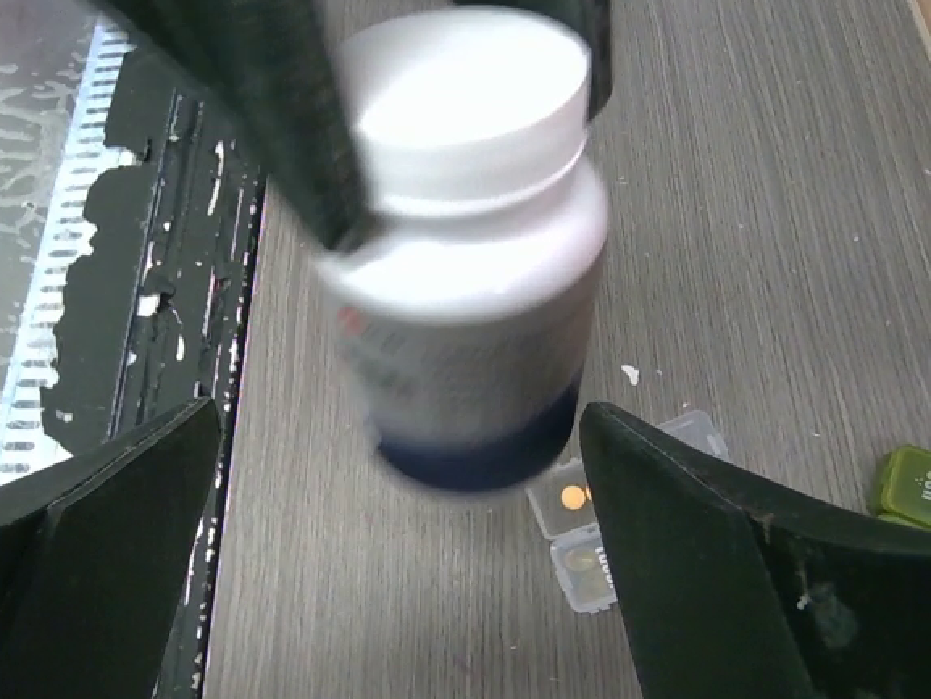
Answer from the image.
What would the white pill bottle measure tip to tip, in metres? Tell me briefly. 0.082 meters, roughly.
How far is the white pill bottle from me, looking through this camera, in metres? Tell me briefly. Close to 0.088 meters.
